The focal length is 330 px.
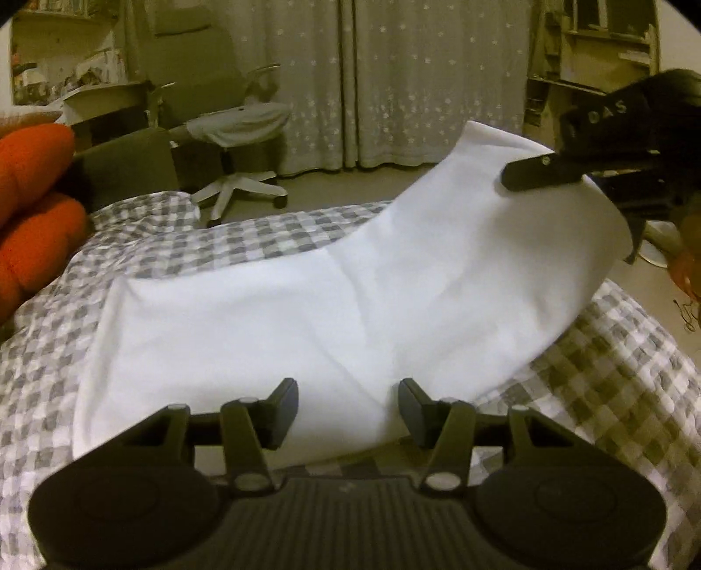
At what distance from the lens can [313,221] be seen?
369 millimetres

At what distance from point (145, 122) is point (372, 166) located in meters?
1.290

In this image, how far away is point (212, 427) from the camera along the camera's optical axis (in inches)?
3.33

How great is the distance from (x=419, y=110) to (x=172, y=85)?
4.261 feet

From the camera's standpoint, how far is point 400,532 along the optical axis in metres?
0.047

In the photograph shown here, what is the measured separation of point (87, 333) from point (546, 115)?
7.702 feet

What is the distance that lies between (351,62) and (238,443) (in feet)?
5.975

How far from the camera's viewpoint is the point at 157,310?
21.3 cm

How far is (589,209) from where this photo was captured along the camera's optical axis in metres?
0.138

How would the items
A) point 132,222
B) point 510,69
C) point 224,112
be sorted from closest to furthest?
point 132,222, point 224,112, point 510,69

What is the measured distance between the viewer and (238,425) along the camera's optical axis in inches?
3.18

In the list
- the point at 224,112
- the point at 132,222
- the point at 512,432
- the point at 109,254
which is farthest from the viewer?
the point at 224,112

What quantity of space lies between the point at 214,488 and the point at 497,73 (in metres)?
2.263

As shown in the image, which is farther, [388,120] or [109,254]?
[388,120]

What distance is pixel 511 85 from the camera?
152.4 centimetres

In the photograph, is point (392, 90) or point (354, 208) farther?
point (392, 90)

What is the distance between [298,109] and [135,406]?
5.775 ft

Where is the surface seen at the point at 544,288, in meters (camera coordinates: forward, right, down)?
(0.158, 0.109, -0.012)

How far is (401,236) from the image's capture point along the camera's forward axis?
0.237 meters

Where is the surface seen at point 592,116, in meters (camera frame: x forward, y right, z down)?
(0.090, 0.103, -0.081)

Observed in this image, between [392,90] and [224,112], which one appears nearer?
[224,112]

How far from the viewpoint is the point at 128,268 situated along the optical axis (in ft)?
0.962

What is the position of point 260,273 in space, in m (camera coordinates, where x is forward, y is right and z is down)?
(0.246, -0.066, -0.028)
